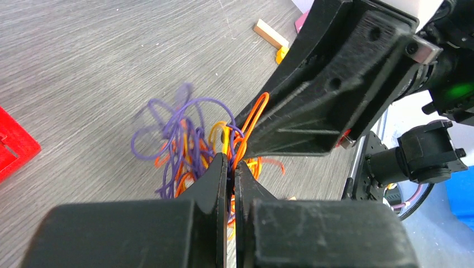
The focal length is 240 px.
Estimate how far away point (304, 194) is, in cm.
36.6
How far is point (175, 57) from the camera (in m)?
0.333
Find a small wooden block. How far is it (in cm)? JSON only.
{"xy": [262, 28], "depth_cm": 45.2}
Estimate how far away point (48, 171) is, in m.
0.210
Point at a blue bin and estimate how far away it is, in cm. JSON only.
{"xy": [459, 185], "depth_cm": 63.2}
